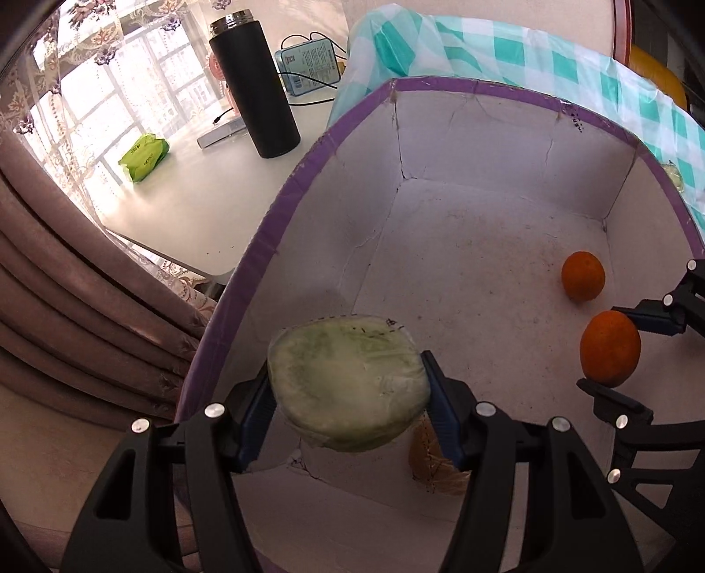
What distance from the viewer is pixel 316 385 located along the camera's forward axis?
0.298ft

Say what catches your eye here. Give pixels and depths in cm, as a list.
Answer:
- green packet (143, 159): 46.2 cm
- wrapped green fruit (348, 388): 9.2 cm
- black flask (256, 88): 25.0 cm

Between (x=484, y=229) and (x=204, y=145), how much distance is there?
1.747ft

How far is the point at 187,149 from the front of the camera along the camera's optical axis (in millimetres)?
477

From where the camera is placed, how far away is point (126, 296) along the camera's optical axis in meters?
0.410

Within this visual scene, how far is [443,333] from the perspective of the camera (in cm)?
19.2

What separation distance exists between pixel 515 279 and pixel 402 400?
0.167 m

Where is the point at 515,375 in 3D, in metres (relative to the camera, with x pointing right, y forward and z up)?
(0.118, 0.163, -0.061)

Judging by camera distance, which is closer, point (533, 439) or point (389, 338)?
point (533, 439)

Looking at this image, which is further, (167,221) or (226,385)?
(167,221)

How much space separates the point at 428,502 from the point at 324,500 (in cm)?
7.1

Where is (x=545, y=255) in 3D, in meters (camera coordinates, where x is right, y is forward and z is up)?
(0.175, 0.200, 0.031)

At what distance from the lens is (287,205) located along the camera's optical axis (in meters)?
0.128

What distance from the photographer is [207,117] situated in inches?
23.66

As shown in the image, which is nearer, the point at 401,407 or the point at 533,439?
the point at 533,439

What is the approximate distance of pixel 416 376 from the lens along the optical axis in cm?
9.9

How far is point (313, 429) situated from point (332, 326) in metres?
0.044

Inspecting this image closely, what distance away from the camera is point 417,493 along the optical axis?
13.9 cm
